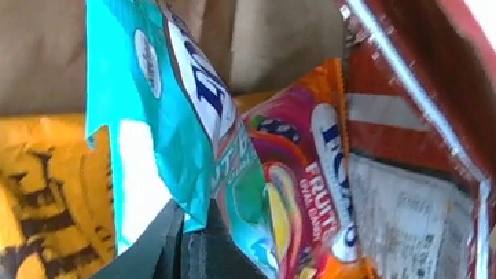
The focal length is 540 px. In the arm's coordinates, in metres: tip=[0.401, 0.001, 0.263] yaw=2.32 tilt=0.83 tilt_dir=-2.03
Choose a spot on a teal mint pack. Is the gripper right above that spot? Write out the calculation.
Teal mint pack: pixel (169, 113)
Where the gripper would land: (300, 148)
Gap right in the image ≈ 0.003 m
Gap up in the image ≈ 0.028 m
Image right, in the arm's axes = (cos(yaw), sin(yaw)) = (cos(2.32), sin(2.32)) = (-0.681, 0.732)
Image up, in the arm's axes = (-sin(yaw), cos(yaw)) = (-0.732, -0.681)
Move = gap right × image right + gap up × image up = 0.003 × (-0.681, 0.732) + 0.028 × (-0.732, -0.681) = (-0.023, -0.017) m
Goal = tip + move = (0.401, 0.001) + (-0.023, -0.017) = (0.378, -0.016) m
Distance to move = √((-0.023)² + (-0.017)²) = 0.029 m
Lined up (within 0.02 m)? 0.029 ≥ 0.02, so no
